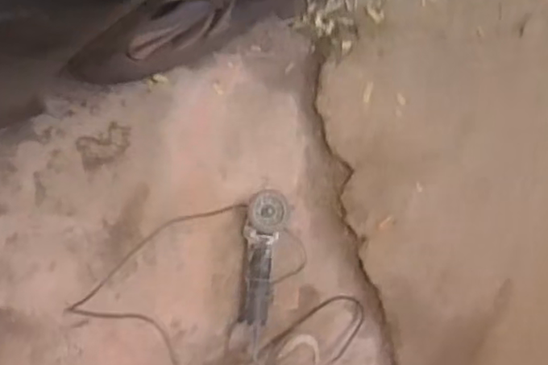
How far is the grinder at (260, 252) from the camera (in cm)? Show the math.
Endpoints: (272, 190), (245, 325)
Actual span ~ 30.8 cm
Span in the image = sqrt((272 - 245)**2 + (325 - 190)**2) = 138 px
Focal length ~ 600 px
Distance = focal length * actual span / span in the image = 600 * 30.8 / 138 = 133.9 cm
